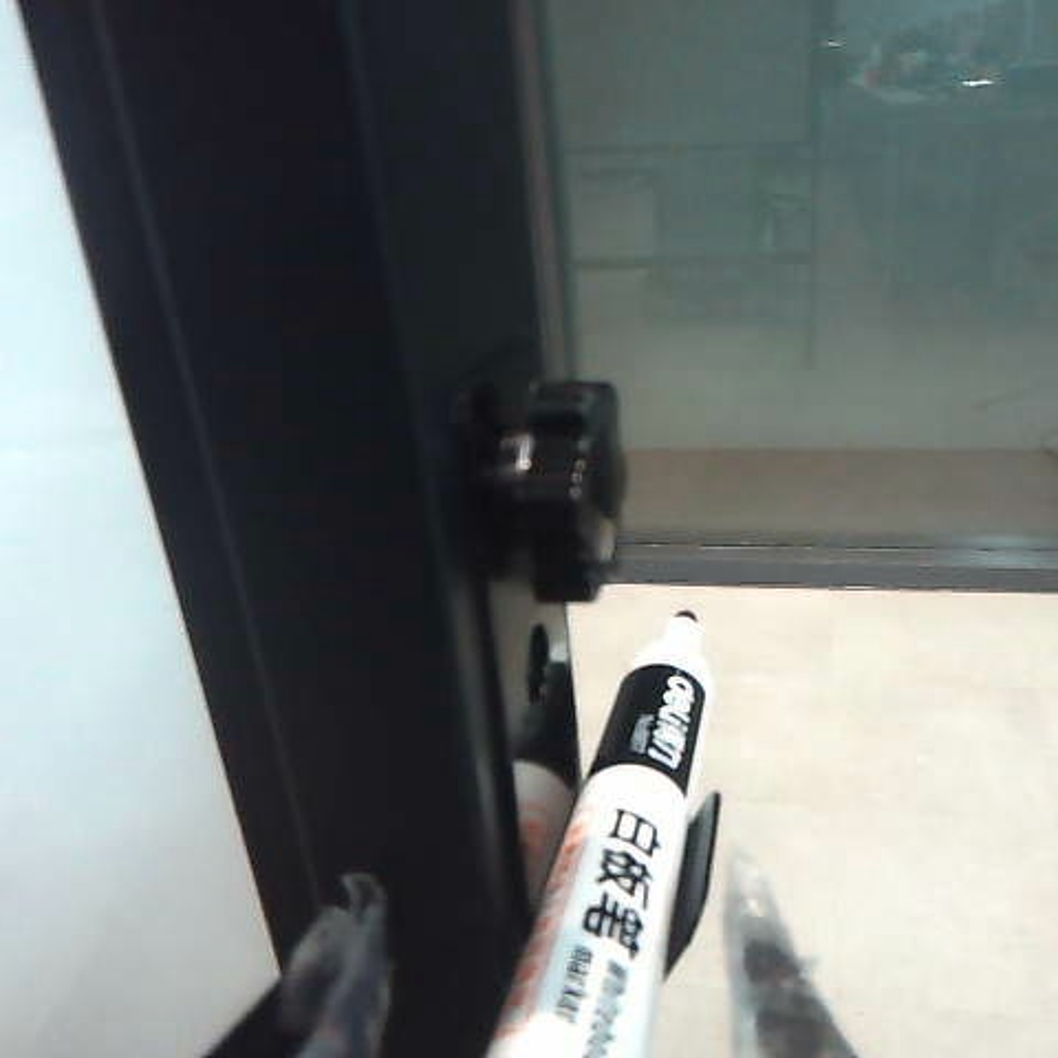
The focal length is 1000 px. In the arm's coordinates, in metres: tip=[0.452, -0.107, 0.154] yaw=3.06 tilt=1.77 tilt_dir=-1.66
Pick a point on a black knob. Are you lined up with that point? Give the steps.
Black knob: pixel (558, 468)
Where the gripper would land, going straight down: (558, 980)
Gap right in the image ≈ 0.002 m
Gap up in the image ≈ 0.013 m
Image right, in the arm's axes = (cos(yaw), sin(yaw)) = (cos(3.06), sin(3.06)) = (-0.997, 0.082)
Image up, in the arm's axes = (-sin(yaw), cos(yaw)) = (-0.082, -0.997)
Move = gap right * image right + gap up * image up = 0.002 * (-0.997, 0.082) + 0.013 * (-0.082, -0.997) = (-0.003, -0.013) m
New position = tip + move = (0.452, -0.107) + (-0.003, -0.013) = (0.449, -0.120) m
Length of the move = sqrt((-0.003)^2 + (-0.013)^2) = 0.013 m
Lined up (within 0.02 m)? 0.013 < 0.02, so yes
